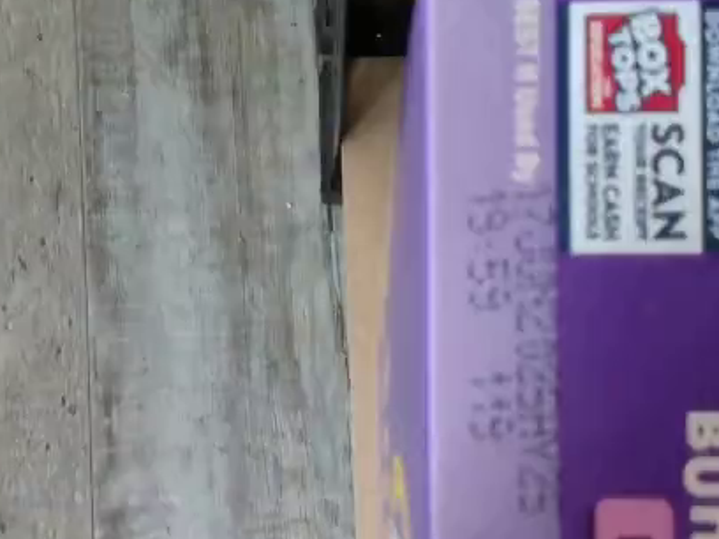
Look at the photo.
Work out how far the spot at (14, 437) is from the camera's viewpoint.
0.366 m
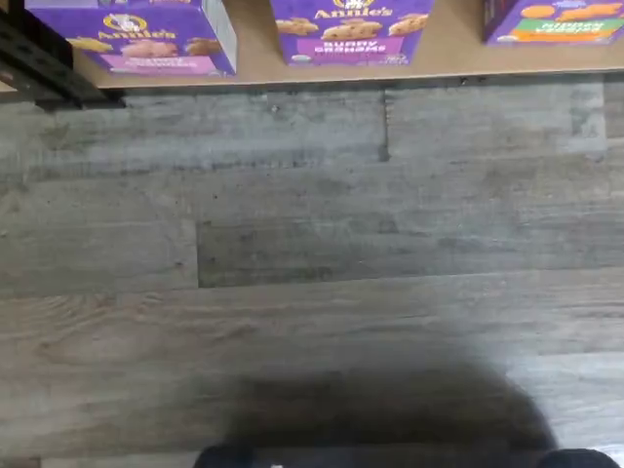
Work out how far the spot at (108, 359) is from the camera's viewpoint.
0.719 m
